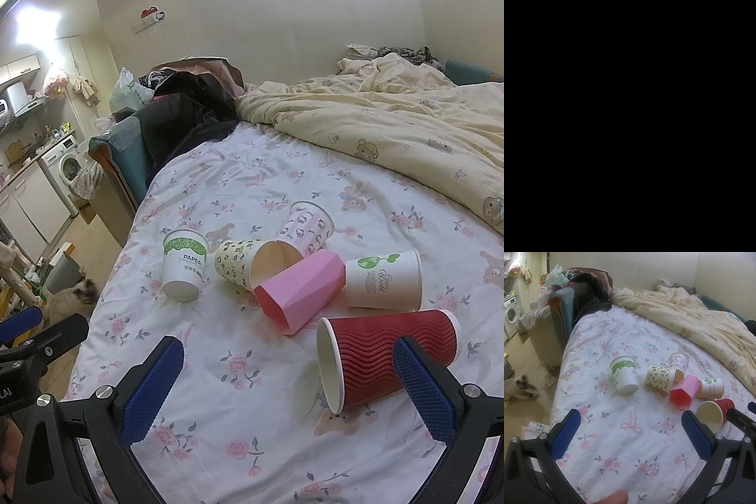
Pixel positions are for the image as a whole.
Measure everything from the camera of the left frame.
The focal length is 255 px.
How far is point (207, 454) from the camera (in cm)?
19.3
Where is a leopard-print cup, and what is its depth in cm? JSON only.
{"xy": [247, 266], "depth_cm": 28.4}
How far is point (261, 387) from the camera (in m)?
0.246
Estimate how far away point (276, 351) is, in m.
0.273
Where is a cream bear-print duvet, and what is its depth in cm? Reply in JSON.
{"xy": [463, 136], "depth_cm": 41.0}
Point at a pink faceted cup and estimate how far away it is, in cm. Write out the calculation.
Location: (302, 290)
Edge pixels: (290, 267), (320, 310)
Span in pixels = √((320 - 290)² + (310 - 267)²) = 52 px
Real span ≈ 5.7 cm
Depth = focal length · real span / span in pixels = 255 · 5.7 / 52 = 28.0 cm
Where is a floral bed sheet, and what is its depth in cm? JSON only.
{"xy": [235, 404], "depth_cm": 23.5}
